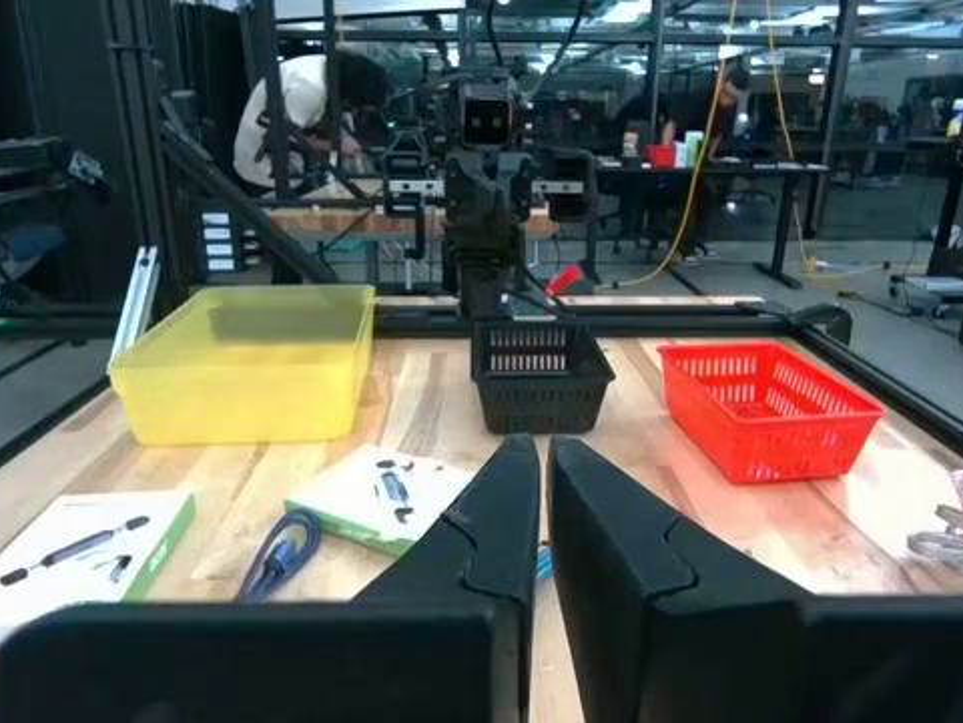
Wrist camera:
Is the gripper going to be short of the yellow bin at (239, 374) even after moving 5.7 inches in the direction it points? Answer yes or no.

Yes.

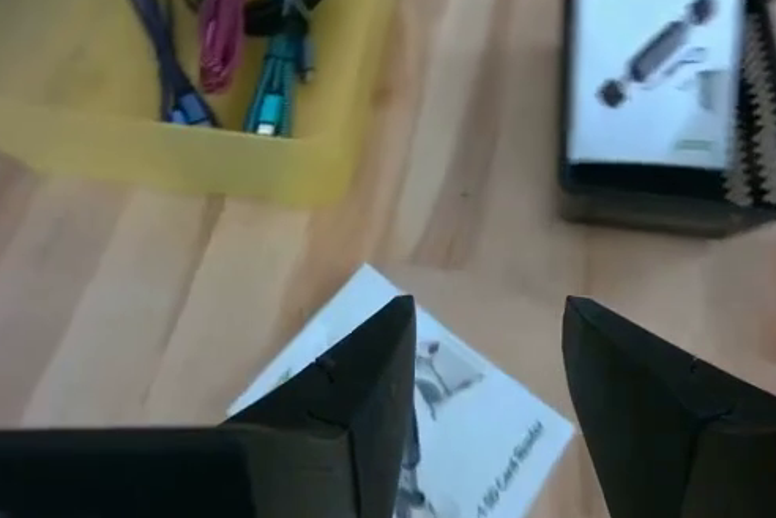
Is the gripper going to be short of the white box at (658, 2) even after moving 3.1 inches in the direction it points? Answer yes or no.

Yes.

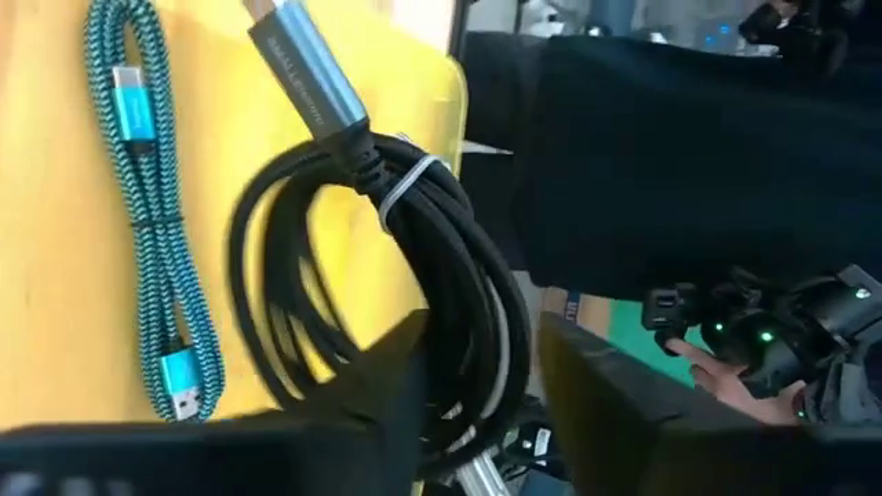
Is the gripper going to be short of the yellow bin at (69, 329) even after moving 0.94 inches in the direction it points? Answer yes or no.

Yes.

